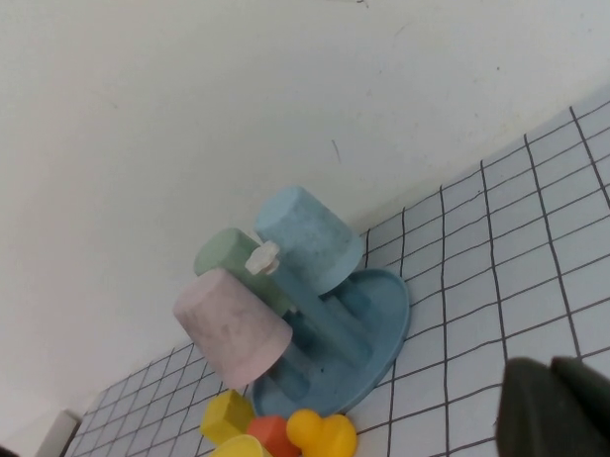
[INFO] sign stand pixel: not found
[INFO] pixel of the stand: column 385, row 310
